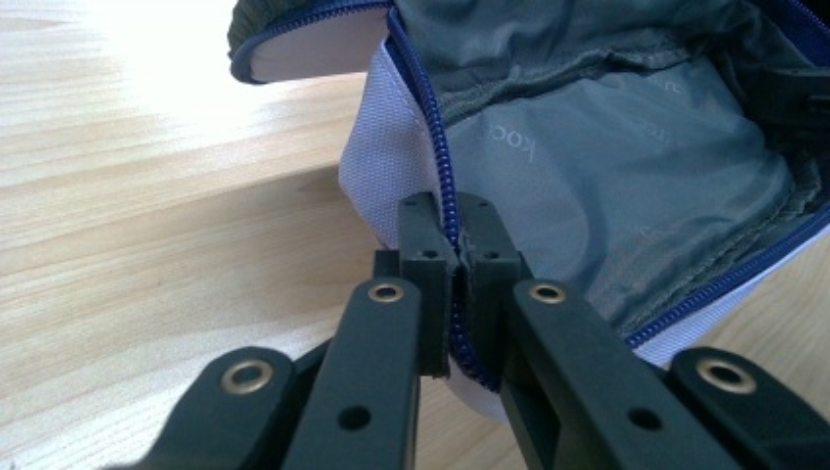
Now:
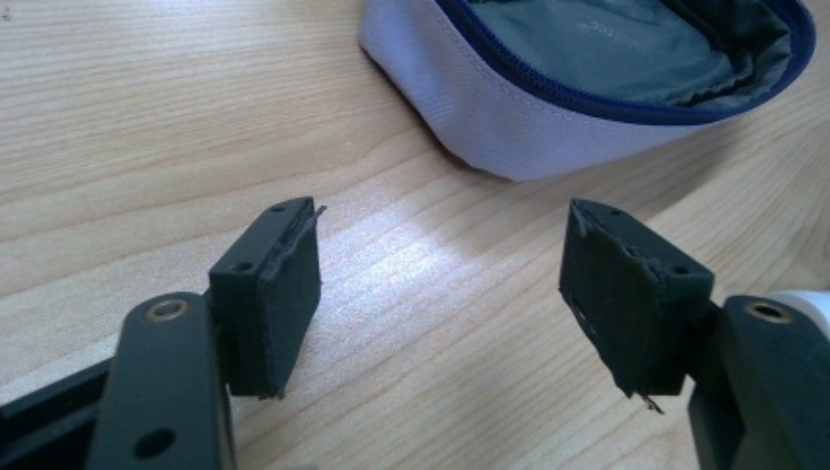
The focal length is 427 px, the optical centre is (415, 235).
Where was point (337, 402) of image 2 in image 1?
out of view
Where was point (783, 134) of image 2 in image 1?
hidden
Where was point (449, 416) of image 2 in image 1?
out of view
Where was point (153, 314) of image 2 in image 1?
on the gripper
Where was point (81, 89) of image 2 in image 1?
out of view
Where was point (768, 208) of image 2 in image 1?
out of view
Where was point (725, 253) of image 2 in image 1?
out of view
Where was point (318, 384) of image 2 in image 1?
out of view
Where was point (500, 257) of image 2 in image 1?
out of view
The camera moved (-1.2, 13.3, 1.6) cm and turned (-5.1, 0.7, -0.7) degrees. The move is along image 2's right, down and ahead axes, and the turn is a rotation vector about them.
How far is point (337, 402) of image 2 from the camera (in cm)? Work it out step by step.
Match in image 1: out of view, so can't triangulate
Depth by eye ≈ 10.5 cm
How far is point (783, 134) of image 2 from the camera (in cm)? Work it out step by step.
Match in image 1: hidden, so can't triangulate
Depth by eye ≈ 24.1 cm
